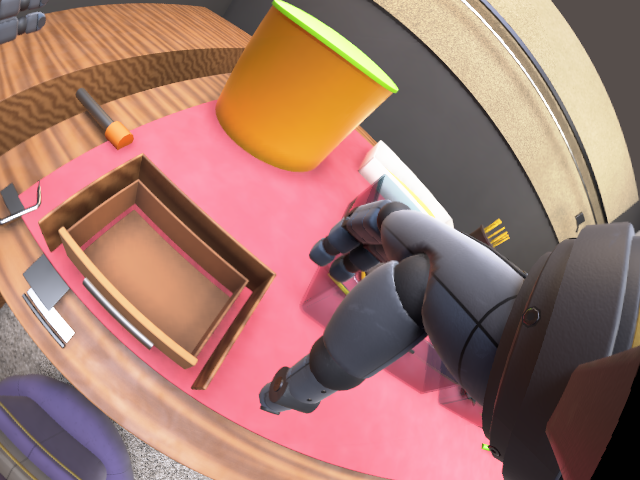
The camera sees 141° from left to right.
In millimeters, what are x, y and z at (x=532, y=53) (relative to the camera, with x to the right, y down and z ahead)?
(1229, -1079, 867)

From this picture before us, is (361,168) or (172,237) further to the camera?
(361,168)

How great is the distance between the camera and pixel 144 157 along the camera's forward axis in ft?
0.810

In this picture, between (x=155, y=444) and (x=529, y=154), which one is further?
(x=529, y=154)

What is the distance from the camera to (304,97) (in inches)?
15.61

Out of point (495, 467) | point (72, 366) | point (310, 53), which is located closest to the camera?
point (72, 366)

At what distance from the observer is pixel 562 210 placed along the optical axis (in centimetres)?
131.1

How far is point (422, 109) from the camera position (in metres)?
1.377

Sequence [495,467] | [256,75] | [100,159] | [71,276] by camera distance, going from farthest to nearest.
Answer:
[495,467], [256,75], [100,159], [71,276]

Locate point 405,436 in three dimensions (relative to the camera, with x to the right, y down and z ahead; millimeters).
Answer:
(156, 359, 364)

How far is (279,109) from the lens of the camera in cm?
41.7

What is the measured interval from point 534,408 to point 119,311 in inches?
11.38

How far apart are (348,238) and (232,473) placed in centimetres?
30.0

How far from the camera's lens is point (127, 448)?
51.3 cm

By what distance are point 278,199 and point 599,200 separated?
214.2cm

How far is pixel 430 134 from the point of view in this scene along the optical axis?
1.452 m

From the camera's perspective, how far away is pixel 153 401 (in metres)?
0.204

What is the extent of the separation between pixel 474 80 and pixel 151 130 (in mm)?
1593

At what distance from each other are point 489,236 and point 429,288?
93.9cm

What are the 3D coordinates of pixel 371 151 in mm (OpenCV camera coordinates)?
(174, -299, 836)

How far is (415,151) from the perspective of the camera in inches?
61.16

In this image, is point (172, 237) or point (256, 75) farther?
point (256, 75)

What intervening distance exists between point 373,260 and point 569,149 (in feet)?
5.920
